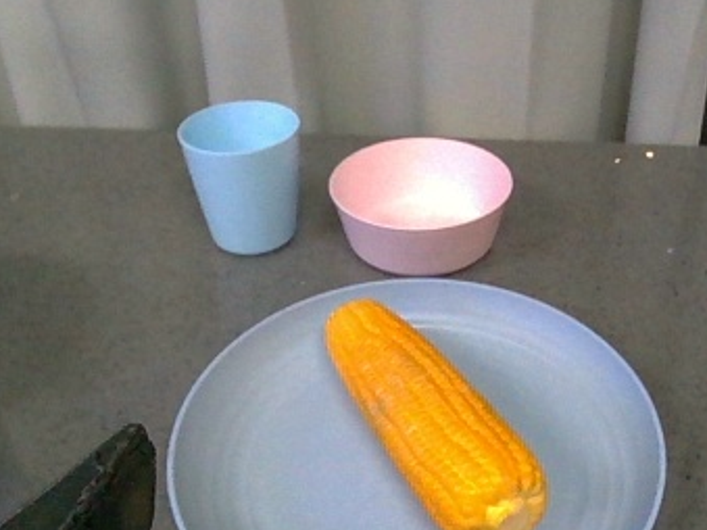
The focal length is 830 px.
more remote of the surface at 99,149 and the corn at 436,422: surface at 99,149
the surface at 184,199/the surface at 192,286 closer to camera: surface at 192,286
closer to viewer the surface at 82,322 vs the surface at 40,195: surface at 82,322
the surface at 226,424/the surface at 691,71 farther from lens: surface at 691,71
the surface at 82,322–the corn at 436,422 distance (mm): 259
